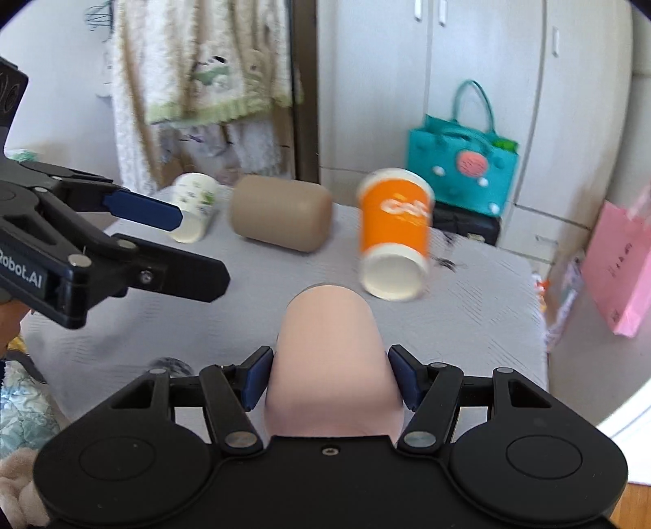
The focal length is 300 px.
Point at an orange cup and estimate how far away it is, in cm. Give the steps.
Location: (396, 201)
Endpoints: (361, 235), (428, 233)
Apparent span = √((428 - 361)² + (235 - 233)²) = 67 px
Real span ≈ 6.6 cm
Depth = focal length × real span / apparent span = 300 × 6.6 / 67 = 29.6 cm
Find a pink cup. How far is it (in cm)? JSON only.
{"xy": [333, 384], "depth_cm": 10.3}
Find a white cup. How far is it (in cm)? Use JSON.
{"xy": [195, 191], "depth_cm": 34.7}
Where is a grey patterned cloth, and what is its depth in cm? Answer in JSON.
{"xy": [475, 318], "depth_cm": 26.5}
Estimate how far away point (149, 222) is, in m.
0.182
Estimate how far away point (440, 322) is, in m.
0.264
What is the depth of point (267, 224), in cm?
31.4
